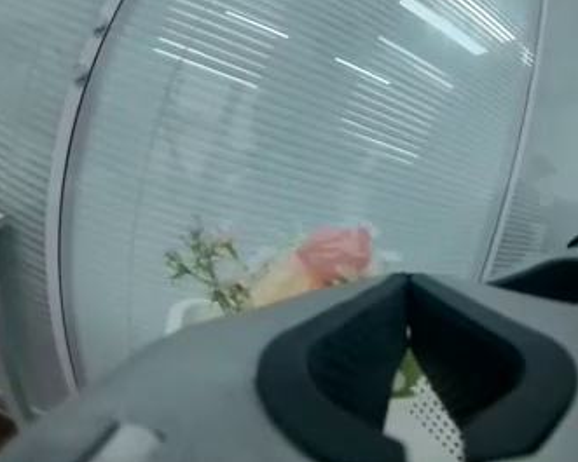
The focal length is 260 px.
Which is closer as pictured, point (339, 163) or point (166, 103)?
point (166, 103)

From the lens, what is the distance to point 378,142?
1.884ft

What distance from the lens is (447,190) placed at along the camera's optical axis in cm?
64.5

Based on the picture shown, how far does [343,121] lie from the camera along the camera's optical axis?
0.545 m

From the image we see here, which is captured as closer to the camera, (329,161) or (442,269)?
(329,161)

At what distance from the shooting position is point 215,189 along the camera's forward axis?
56.0cm

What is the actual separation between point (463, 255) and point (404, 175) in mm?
361

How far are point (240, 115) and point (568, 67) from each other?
129.5 centimetres

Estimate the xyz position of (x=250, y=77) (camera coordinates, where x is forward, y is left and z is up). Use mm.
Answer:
(489, 95, 296)

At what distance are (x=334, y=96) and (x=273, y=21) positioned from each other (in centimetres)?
21.0

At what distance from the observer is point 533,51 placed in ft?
1.637

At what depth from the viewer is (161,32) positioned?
437 mm

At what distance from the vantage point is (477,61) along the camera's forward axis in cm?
51.6

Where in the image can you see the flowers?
[323,257]

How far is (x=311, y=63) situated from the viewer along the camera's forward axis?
1.612 ft

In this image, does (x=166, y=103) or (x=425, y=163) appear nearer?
(x=166, y=103)

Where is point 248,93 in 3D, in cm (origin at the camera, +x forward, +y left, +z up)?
(50.1, 9.5, 26.6)

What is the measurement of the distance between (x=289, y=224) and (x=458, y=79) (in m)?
0.603
